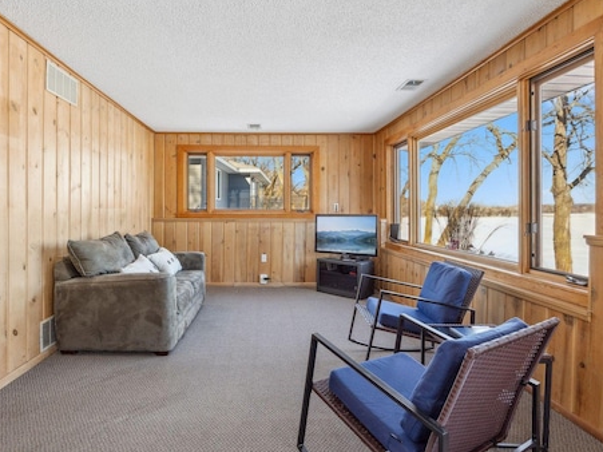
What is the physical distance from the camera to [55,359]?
2.78 m

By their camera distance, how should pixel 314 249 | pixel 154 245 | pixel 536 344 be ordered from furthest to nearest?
pixel 314 249
pixel 154 245
pixel 536 344

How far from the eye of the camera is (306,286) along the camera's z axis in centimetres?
556

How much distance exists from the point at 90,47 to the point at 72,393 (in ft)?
8.17

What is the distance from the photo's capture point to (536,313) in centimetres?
246

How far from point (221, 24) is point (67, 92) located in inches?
66.8

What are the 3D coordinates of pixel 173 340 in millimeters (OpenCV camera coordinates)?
(-1079, 950, 2948)

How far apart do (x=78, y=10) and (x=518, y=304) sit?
3.47 meters

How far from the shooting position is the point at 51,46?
101 inches

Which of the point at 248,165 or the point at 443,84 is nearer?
the point at 443,84

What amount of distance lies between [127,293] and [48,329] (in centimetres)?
71

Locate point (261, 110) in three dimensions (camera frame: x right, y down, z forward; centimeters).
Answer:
(-51, -142, 432)

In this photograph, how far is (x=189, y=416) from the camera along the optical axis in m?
2.10

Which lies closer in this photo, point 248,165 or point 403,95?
point 403,95

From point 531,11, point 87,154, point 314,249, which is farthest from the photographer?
point 314,249

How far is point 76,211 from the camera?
10.7 feet

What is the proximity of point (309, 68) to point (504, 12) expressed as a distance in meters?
1.43

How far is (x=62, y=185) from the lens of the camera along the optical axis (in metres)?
2.99

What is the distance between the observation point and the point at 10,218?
2359mm

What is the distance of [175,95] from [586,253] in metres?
3.72

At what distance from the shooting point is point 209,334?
3.40 metres

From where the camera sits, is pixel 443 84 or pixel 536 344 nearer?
pixel 536 344

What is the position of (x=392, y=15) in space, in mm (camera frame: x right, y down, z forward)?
(559, -1320, 2256)
